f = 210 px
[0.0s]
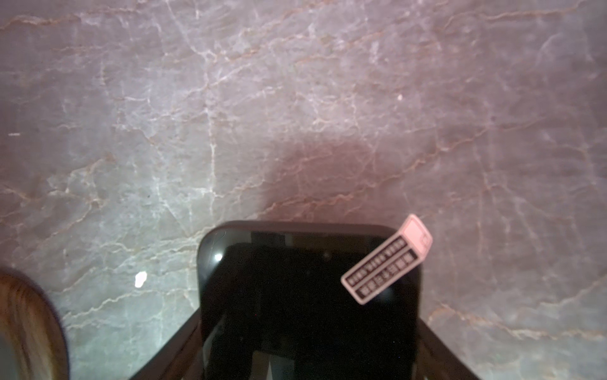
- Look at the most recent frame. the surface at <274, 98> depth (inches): 4
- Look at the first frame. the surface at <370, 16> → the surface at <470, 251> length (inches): 5
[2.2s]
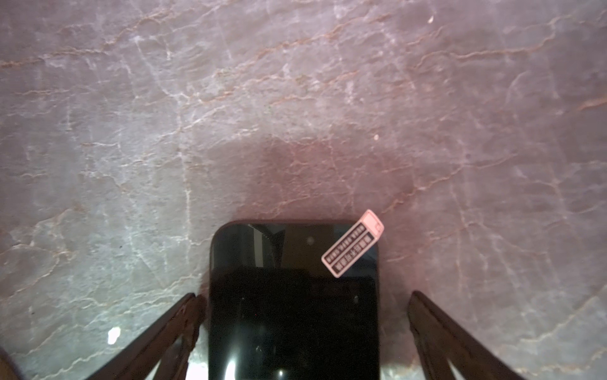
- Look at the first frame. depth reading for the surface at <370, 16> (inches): 4
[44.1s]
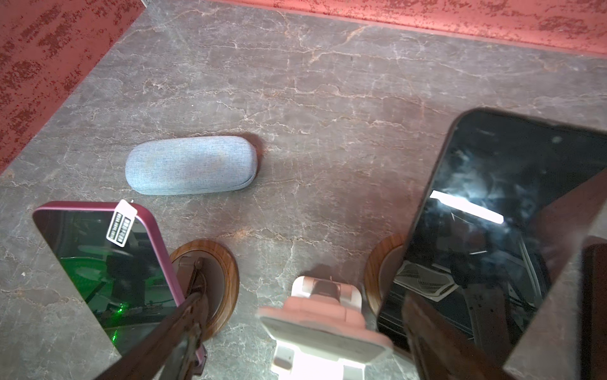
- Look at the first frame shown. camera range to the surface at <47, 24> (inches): 4
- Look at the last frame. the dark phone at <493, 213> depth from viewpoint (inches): 5
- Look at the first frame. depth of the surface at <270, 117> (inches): 4
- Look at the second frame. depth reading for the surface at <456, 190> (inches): 4
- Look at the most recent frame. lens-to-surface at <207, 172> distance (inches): 10
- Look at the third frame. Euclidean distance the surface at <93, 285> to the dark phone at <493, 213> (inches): 10
